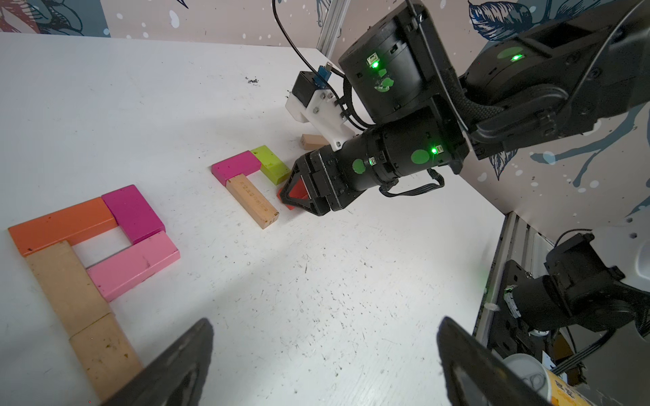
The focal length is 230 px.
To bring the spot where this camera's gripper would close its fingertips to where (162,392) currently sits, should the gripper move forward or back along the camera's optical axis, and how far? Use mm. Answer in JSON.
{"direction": "back", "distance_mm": 29}

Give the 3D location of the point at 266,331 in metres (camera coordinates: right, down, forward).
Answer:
(-0.056, 0.122, 0.223)

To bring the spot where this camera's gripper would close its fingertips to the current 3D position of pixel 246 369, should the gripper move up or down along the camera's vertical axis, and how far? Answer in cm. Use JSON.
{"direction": "down", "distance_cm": 9.0}

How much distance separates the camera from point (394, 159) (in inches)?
8.39

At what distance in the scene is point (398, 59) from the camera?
0.159 meters

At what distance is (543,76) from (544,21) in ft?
1.473

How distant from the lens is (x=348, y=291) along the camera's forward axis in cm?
28.1

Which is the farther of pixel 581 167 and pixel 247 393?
pixel 581 167

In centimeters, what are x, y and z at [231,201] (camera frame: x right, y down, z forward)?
(-11.9, 0.3, 29.3)

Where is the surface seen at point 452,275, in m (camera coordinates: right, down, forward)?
(0.206, 0.115, 0.365)

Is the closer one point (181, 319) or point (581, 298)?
point (181, 319)

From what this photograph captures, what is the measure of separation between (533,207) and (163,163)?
2.487ft

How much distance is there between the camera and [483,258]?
16.60 inches

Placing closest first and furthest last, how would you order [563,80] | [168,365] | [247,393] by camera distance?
[168,365], [563,80], [247,393]

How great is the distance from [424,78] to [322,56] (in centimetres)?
64.8

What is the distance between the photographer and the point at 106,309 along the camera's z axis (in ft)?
0.583

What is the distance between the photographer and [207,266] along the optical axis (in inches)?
9.33

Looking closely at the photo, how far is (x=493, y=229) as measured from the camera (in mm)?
496

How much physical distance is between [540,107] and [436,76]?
6.6 centimetres

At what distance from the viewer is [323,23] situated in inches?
28.71

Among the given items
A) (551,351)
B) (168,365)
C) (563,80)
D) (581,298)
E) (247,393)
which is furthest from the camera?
(551,351)

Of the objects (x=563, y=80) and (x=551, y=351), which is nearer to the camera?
(x=563, y=80)

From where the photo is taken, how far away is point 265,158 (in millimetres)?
340

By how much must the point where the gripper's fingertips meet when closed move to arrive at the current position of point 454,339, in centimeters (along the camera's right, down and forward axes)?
(4.8, -0.2, -1.2)

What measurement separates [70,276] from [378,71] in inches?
11.05

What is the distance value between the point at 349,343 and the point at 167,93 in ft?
1.402

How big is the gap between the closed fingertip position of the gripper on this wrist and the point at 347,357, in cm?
17.8
